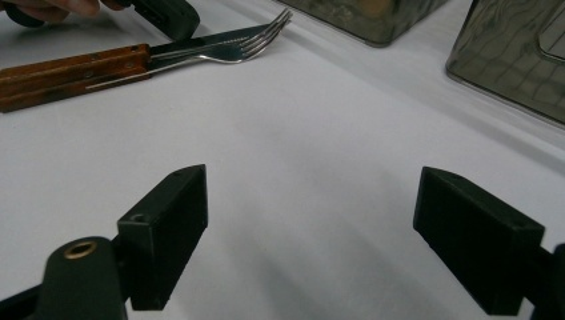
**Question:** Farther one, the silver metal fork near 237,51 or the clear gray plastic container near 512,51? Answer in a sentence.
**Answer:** Of the silver metal fork near 237,51 and the clear gray plastic container near 512,51, the one with the larger depth is the silver metal fork.

